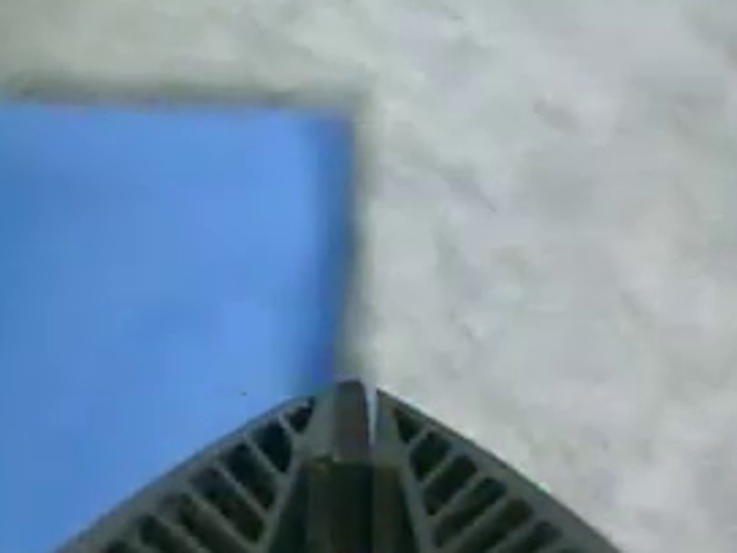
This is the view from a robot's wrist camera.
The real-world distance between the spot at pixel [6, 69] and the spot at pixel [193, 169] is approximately 5.5 cm.
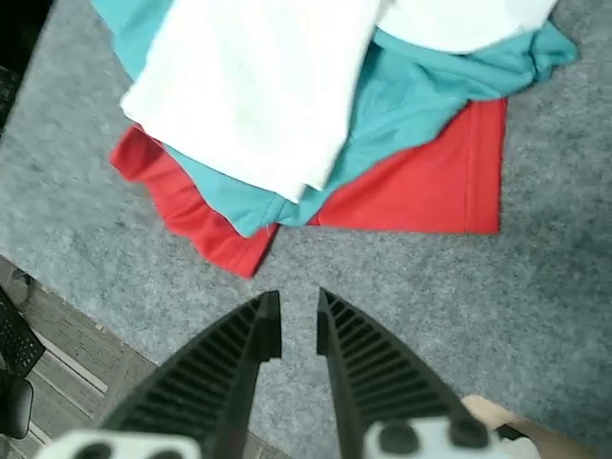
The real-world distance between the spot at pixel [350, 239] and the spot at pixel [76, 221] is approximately 22.8 cm.
